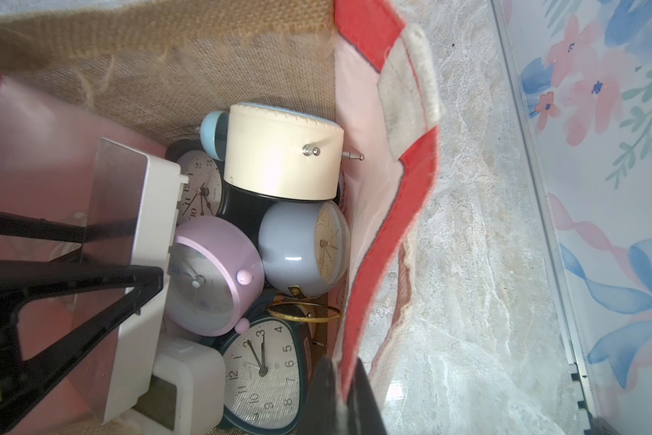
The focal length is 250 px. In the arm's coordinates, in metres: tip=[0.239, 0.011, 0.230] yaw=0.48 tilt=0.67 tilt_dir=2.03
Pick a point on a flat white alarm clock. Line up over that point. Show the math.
Flat white alarm clock: at (153, 219)
Where the gripper would land: (351, 371)
Error right in the picture ≈ -0.117 m
Error up in the picture ≈ 0.065 m
Picture right, in the arm's axes = (cos(yaw), sin(yaw)) = (cos(0.48), sin(0.48)) = (0.887, 0.462)
Picture up, in the arm's axes = (-sin(yaw), cos(yaw)) = (-0.462, 0.887)
Move = error right × picture right + error up × picture up = -0.117 × (0.887, 0.462) + 0.065 × (-0.462, 0.887) = (-0.134, 0.004) m
Goal = tip + move = (0.239, 0.011) + (-0.134, 0.004) = (0.105, 0.015) m
Length of the move = √((-0.134)² + 0.004²) = 0.134 m
Lined up to begin with (within 0.02 m)? 0.134 ≥ 0.02, so no
